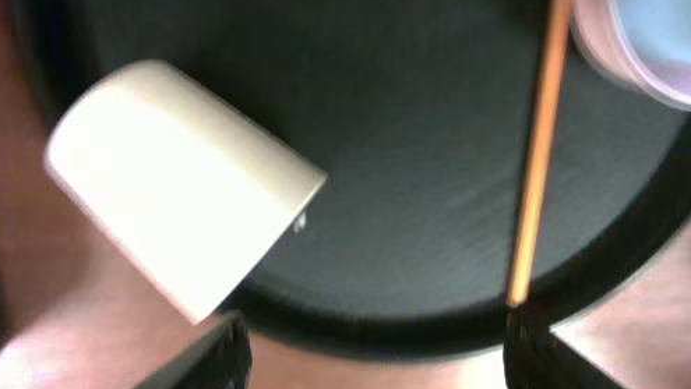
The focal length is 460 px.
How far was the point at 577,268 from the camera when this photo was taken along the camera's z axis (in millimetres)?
256

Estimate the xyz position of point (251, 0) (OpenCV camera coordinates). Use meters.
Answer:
(-0.043, -0.090, 0.211)

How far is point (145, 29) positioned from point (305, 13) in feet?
0.237

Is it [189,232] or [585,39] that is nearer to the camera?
[189,232]

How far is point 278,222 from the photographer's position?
0.530ft

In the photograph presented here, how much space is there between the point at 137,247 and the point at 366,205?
0.357 feet

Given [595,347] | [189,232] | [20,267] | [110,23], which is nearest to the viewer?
[189,232]

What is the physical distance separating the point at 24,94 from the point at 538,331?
0.770 ft

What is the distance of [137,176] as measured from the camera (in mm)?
170

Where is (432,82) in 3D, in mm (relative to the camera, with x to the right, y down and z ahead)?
(44, -57, 226)

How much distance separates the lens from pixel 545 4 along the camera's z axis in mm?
222

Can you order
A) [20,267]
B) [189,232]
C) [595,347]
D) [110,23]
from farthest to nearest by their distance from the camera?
[595,347]
[20,267]
[110,23]
[189,232]

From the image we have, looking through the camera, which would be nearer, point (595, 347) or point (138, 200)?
point (138, 200)

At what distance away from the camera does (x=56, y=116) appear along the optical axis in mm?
201

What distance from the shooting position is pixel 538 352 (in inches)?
2.89

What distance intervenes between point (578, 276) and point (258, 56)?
21.4 cm

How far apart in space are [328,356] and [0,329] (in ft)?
0.510

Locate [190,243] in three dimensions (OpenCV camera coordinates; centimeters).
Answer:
(-5.5, 1.7, 16.7)

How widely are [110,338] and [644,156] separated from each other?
307 mm

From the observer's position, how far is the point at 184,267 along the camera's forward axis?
170 mm

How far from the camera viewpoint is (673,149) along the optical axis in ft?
0.808

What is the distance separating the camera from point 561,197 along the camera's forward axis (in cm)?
24.6

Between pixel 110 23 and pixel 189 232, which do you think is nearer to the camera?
pixel 189 232
